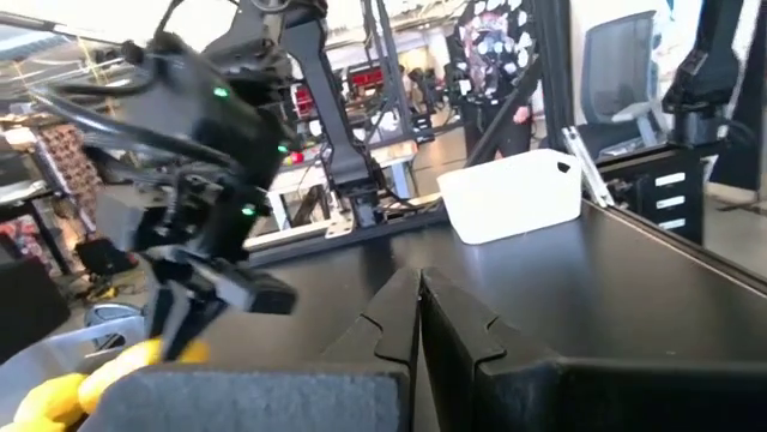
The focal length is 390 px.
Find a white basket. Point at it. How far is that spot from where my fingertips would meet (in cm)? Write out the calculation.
Where the fingertips would meet: at (422, 287), depth ≈ 11.0 cm
White basket: at (515, 198), depth ≈ 54.5 cm
Forward = object depth − fingertip depth = 54.5 − 11.0 = 43.5 cm
Right of the fingertips ≈ 17.2 cm
Down from the fingertips ≈ -4.8 cm
Straight-line distance = √(forward² + right² + down²) = √(43.5² + 17.2² + (-4.8)²) = 47.0 cm
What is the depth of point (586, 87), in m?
2.39
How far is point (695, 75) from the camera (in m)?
0.62
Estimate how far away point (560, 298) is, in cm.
39.5
